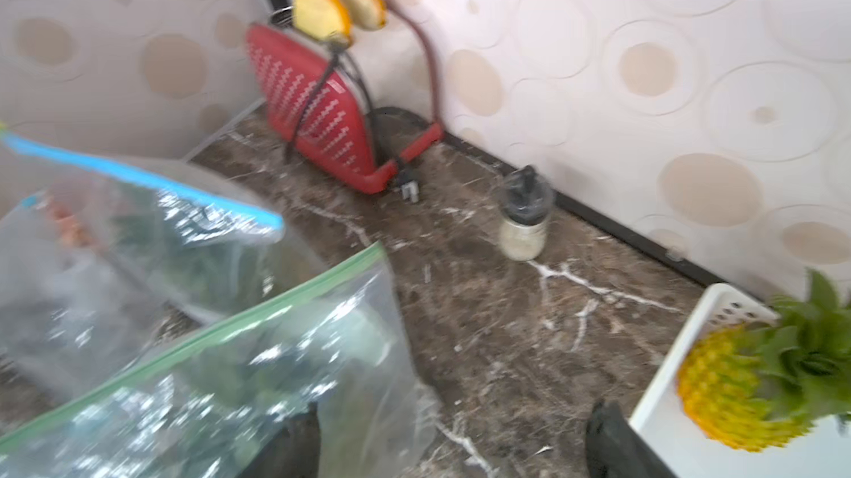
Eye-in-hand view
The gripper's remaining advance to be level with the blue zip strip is 18.4 cm.
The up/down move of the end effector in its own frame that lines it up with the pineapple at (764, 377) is 15.6 cm down.
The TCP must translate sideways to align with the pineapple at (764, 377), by 24.5 cm to the right.
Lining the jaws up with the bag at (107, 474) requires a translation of 19.5 cm to the left and 13.1 cm down.
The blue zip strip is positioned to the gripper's left.
